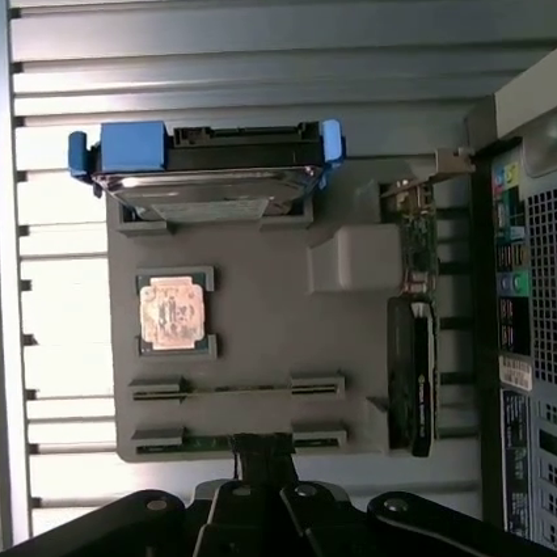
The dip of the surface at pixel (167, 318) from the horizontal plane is 1°.
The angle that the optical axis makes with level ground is 85°.
